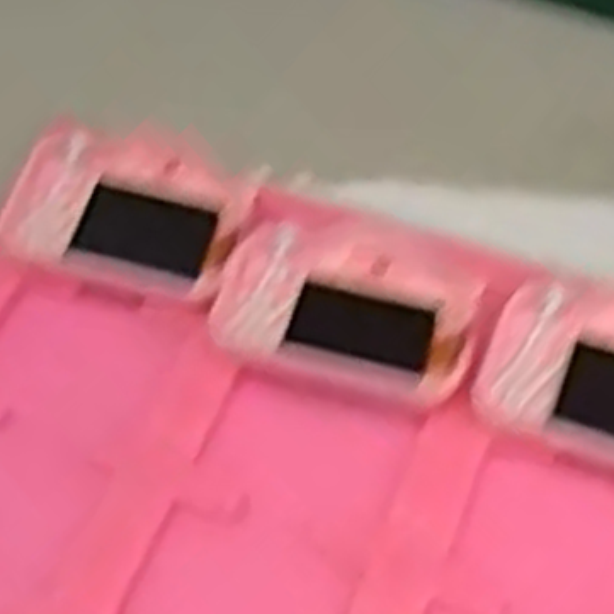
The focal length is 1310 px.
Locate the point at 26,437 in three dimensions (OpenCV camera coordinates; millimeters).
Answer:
(-91, 42, 427)

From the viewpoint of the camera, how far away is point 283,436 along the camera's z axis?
426 millimetres

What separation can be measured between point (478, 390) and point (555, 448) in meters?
0.030

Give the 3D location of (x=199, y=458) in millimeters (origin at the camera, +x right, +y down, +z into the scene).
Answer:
(-35, 49, 427)

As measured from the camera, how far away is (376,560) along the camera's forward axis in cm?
40.4

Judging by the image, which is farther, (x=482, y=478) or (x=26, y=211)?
(x=26, y=211)

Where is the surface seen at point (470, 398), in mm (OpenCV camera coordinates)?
(52, 29, 416)

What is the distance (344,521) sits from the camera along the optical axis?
41.2cm

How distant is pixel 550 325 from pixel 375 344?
0.191 feet

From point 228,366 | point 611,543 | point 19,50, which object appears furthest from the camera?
point 19,50

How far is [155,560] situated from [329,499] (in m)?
0.057

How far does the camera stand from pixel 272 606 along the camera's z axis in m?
0.401

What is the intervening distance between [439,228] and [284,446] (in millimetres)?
97

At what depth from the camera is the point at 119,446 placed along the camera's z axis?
42.7 cm

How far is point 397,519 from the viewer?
40.9 centimetres

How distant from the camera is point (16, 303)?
1.484ft

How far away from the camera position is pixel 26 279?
1.493ft

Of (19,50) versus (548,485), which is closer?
(548,485)

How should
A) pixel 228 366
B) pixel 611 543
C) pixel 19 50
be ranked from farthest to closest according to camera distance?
pixel 19 50, pixel 228 366, pixel 611 543

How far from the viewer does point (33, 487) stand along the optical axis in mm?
420

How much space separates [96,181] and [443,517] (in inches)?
6.75

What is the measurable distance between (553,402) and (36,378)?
0.555ft

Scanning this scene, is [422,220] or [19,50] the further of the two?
[19,50]
